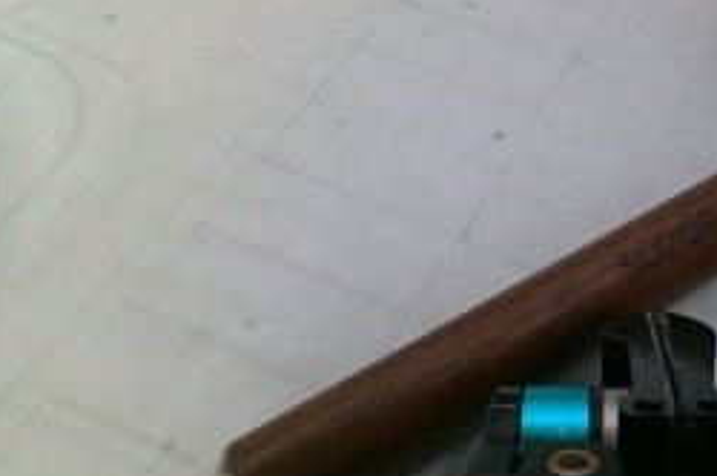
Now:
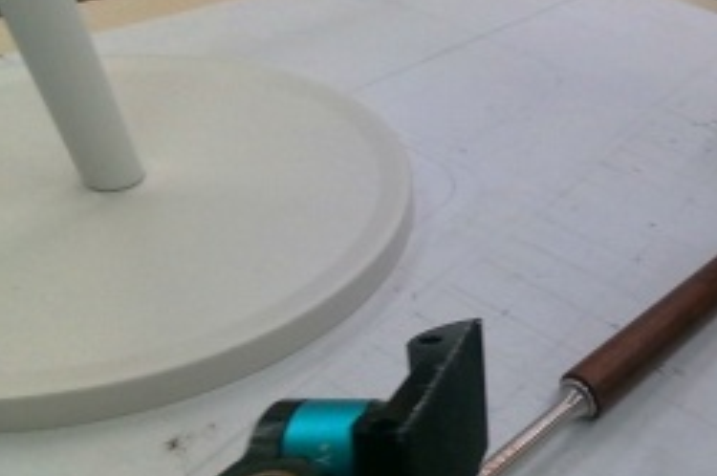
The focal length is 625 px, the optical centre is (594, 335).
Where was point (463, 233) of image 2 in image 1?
[91, 240]
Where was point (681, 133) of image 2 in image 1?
out of view
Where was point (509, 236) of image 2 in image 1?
[195, 226]
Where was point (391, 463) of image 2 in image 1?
on the gripper
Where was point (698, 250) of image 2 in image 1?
[590, 183]
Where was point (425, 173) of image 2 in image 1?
[19, 91]
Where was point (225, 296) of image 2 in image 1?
out of view
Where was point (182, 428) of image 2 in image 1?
out of view
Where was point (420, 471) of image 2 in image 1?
on the gripper
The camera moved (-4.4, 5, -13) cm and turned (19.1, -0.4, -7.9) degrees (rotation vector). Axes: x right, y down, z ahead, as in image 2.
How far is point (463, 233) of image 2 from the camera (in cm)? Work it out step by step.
In image 1: (91, 240)
Lens distortion: small
With the camera's turn undone = (91, 240) rotated by (-19.1, 0.4, 7.9) degrees = (108, 382)
Parallax in x = 108 - 463 = -355 px
Pixels from centre = 108 - 594 = -486 px
Depth = (focal length · move right - pixels from centre · move ahead) / parallax = (625 · (-4.4) - (-486) · (-13)) / (-355) = (-2750 - 6318) / (-355) = -9068 / (-355) = 25.5 cm
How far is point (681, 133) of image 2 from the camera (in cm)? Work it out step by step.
In image 1: out of view, so can't triangulate
Depth by eye ≈ 34.5 cm
